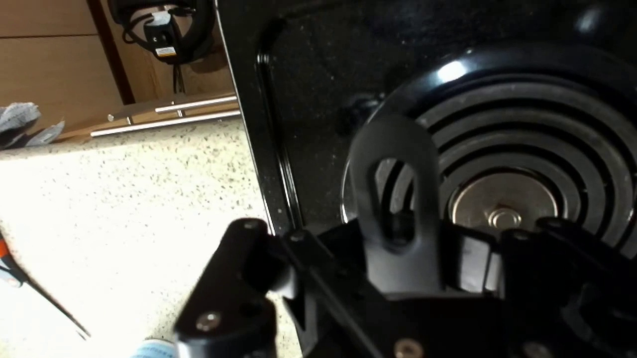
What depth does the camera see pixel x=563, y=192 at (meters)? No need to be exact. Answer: 0.19 m, roughly.
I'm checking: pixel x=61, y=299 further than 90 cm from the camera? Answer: No.
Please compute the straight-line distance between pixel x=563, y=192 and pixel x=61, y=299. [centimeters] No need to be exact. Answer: I'd say 49 cm.
